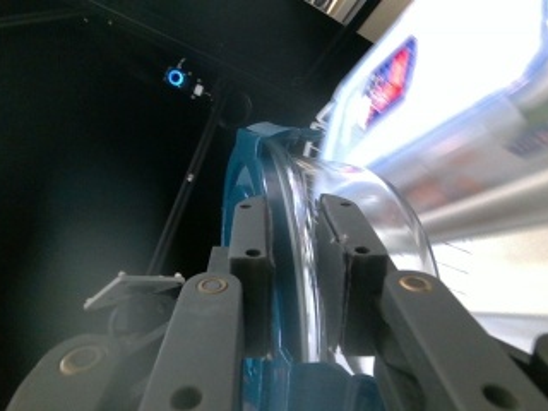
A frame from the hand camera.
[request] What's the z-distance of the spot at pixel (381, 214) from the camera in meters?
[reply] approx. 0.164 m
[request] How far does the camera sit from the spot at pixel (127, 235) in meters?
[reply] approx. 1.298 m
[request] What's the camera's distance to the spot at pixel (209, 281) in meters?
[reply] approx. 0.075 m
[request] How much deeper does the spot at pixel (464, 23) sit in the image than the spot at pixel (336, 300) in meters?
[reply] approx. 0.094 m
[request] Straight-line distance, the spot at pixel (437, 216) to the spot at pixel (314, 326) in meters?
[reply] approx. 0.186 m
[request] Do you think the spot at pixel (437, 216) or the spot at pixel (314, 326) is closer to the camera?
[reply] the spot at pixel (314, 326)
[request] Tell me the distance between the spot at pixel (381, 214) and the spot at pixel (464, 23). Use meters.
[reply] approx. 0.106 m
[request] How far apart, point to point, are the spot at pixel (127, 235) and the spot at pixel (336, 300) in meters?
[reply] approx. 1.324 m
